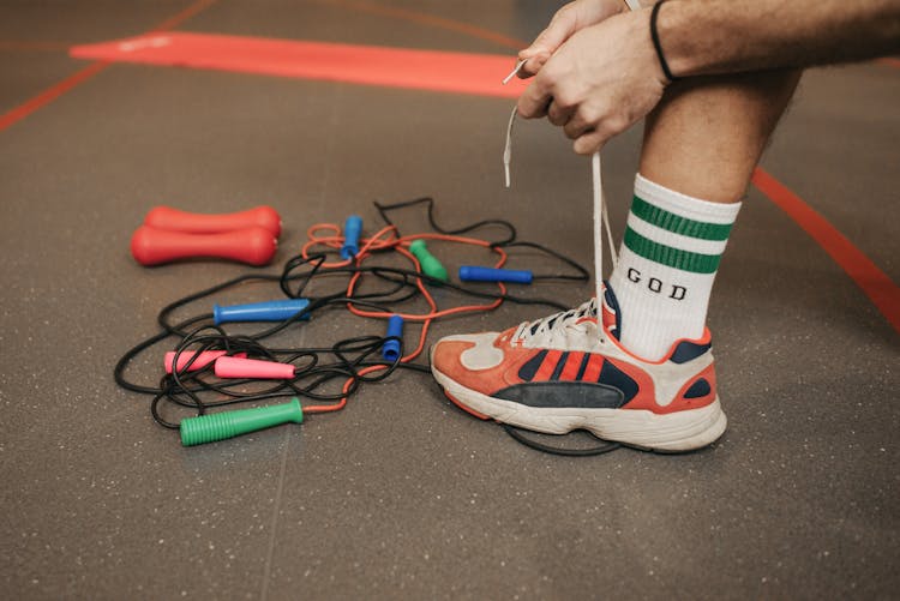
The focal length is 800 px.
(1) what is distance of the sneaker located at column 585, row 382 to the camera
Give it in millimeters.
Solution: Roughly 792 mm from the viewpoint.
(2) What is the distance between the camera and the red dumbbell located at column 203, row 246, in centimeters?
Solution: The camera is 106.2 cm from the red dumbbell located at column 203, row 246.
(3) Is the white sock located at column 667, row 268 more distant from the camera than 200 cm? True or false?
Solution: false
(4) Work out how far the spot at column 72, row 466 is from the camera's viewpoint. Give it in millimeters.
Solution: Somewhere near 774 mm.
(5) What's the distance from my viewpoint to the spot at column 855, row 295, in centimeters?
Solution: About 106.0 cm.
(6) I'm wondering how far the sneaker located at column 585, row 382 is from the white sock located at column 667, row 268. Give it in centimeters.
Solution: 14.1 cm or so.
